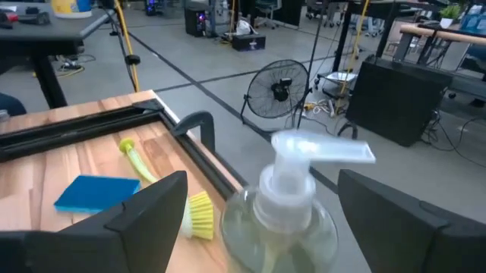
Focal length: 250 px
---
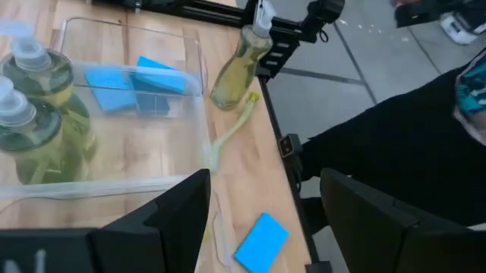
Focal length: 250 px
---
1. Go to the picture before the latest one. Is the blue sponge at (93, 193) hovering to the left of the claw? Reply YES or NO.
YES
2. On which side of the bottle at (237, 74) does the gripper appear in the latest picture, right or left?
right
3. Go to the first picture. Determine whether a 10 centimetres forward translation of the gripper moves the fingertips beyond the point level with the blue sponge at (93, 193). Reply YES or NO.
NO
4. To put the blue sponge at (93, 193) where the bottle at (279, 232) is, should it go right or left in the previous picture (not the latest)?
right
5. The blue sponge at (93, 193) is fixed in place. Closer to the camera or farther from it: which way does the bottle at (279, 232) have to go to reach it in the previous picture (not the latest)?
farther
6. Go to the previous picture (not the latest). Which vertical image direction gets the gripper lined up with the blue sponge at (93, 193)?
down
